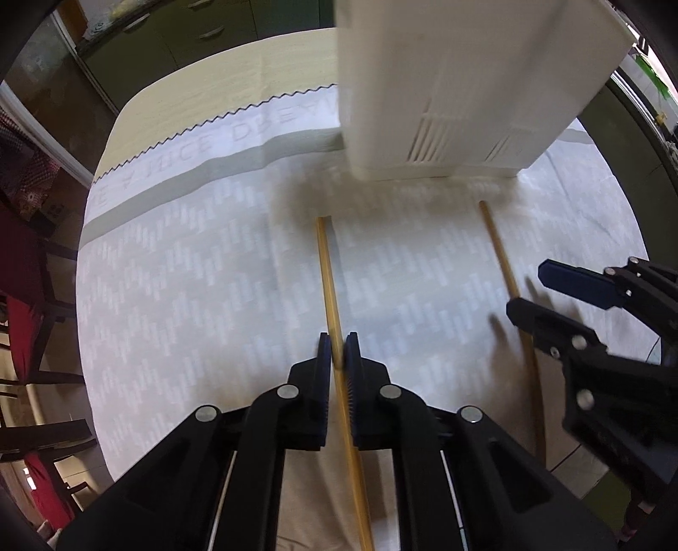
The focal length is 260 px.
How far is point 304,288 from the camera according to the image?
135mm

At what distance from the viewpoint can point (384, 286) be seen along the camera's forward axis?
5.32 inches

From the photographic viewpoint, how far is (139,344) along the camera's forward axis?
12.7 centimetres

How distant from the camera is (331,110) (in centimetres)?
16.7

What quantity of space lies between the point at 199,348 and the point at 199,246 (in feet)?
0.196

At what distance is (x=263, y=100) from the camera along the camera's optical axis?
173mm

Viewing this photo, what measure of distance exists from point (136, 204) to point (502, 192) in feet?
0.891

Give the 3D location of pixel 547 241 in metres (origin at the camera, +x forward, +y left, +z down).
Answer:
(0.142, -0.152, -0.026)

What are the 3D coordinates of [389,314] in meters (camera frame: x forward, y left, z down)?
(0.132, -0.027, 0.019)

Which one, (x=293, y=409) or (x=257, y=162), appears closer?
(x=293, y=409)

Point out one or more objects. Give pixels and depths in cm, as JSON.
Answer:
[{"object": "tall white slotted utensil holder", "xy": [445, 85], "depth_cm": 7.6}, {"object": "cloth", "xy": [190, 276], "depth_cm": 13.7}]

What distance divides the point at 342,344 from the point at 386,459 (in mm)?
69

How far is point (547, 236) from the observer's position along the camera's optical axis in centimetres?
14.3

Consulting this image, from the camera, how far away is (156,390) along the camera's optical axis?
120 millimetres

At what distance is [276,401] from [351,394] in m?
0.025

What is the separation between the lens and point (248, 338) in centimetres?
12.9

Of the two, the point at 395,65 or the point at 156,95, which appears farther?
the point at 156,95

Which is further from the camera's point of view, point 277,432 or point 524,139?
point 524,139
